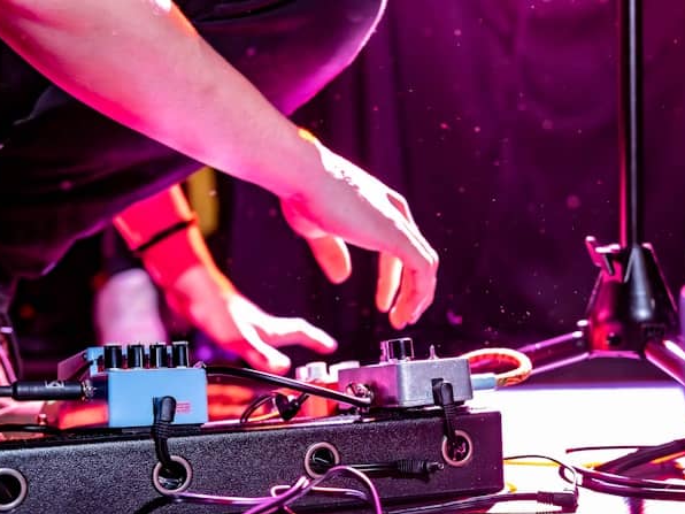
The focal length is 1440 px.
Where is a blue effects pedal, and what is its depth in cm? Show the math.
Position in the image: (140, 381)
Edges: (58, 367), (206, 392)
Span in the image = √((206 − 58)² + (392 − 367)²) = 150 px
True span ≈ 11.5 cm
Depth = focal length × true span / span in the image = 1440 × 11.5 / 150 = 110.4 cm
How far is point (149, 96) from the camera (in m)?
1.27
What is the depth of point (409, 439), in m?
1.13
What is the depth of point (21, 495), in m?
1.03
